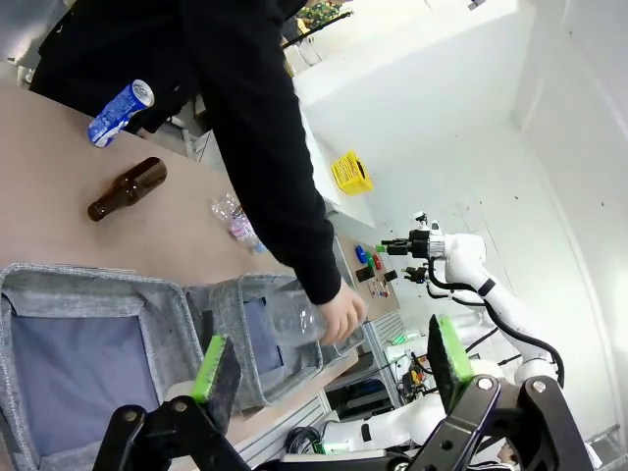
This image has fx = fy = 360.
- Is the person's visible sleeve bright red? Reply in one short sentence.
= No, the sleeve is black.
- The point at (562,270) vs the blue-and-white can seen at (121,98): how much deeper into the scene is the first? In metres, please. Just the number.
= 2.19
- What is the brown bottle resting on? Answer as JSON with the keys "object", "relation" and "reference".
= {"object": "brown bottle", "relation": "on", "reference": "table"}
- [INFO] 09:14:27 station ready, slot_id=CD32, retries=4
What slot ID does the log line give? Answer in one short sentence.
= The slot ID is CD32.
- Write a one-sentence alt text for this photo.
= A person in black reaches toward a grey fabric bin on a table, with robot arms nearby.
